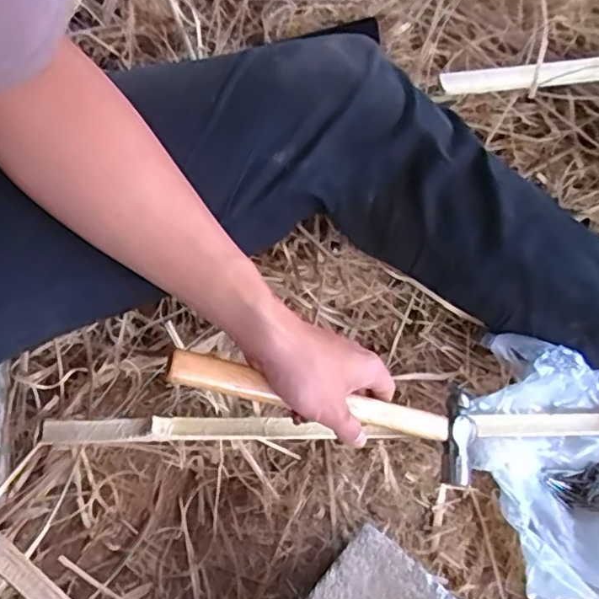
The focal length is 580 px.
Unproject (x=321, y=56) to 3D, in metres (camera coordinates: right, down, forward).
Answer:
(0.016, -0.187, 0.450)

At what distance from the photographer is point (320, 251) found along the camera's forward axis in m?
0.553

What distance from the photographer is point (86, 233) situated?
375 millimetres

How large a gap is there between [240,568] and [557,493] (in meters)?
0.303

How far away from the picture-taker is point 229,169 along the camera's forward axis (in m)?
0.435

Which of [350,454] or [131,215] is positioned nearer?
[131,215]

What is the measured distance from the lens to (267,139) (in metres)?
0.431

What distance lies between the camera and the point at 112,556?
503 mm

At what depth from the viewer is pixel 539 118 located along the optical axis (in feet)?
1.882

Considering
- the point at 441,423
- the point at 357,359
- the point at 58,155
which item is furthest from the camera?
the point at 441,423

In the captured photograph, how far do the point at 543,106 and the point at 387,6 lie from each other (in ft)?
0.624

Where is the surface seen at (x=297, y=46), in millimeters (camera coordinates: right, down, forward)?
(-2, -197, 455)

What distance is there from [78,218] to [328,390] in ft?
0.674

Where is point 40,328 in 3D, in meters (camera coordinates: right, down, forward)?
(-0.184, 0.021, 0.401)

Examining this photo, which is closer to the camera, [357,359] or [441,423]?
[357,359]

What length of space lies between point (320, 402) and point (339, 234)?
21.6 centimetres

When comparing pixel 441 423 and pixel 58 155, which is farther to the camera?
pixel 441 423

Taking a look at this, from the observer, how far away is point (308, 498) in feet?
1.754

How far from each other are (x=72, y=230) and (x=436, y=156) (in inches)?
11.28

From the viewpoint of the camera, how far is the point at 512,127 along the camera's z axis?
0.576 metres

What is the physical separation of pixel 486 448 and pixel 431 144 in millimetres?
272

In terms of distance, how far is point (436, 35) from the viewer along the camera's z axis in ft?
1.906

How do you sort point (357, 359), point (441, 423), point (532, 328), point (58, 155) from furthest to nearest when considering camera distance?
point (532, 328) > point (441, 423) > point (357, 359) > point (58, 155)
